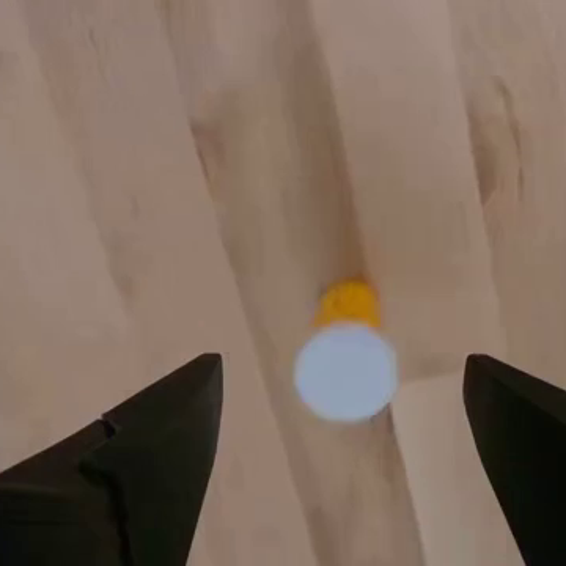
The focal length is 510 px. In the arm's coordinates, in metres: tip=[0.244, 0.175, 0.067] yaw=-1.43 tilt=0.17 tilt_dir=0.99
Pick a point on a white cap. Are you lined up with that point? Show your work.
White cap: pixel (348, 373)
Spot straight below the gripper: (354, 342)
Offset right in the picture: about -0.002 m
Offset up in the picture: about -0.008 m
Picture right, in the arm's axes = (cos(yaw), sin(yaw)) = (cos(-1.43), sin(-1.43)) = (0.140, -0.990)
Picture up, in the arm's axes = (-sin(yaw), cos(yaw)) = (0.990, 0.140)
Move = offset right * picture right + offset up * picture up = -0.002 * (0.140, -0.990) + (-0.008) * (0.990, 0.140) = (-0.008, 0.001) m
New position = tip + move = (0.244, 0.175) + (-0.008, 0.001) = (0.236, 0.176) m
Distance to move = sqrt((-0.008)^2 + 0.001^2) = 0.008 m
Lined up (within 0.02 m)? 0.008 < 0.02, so yes
